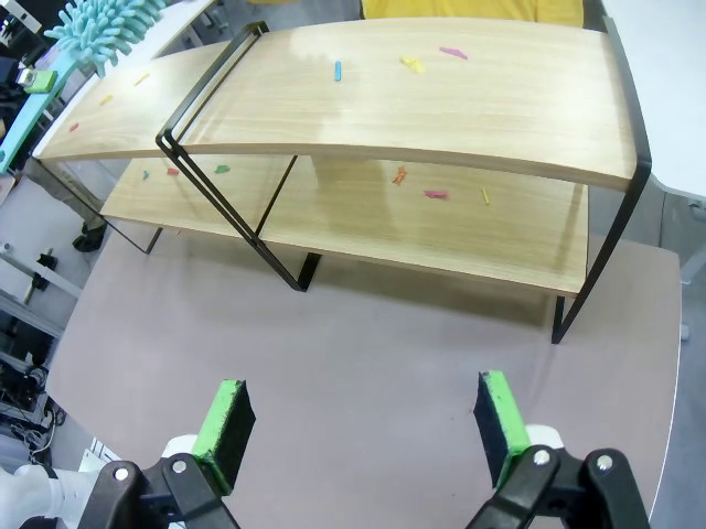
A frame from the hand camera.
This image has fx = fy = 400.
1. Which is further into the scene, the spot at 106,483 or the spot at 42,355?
The spot at 42,355
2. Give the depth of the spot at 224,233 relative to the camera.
Around 536 millimetres
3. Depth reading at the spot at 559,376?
Around 474 millimetres
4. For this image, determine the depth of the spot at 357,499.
Around 476 millimetres
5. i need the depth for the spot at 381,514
Around 458 millimetres
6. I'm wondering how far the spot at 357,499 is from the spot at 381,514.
Around 37 millimetres
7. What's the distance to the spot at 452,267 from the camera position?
Around 417 millimetres
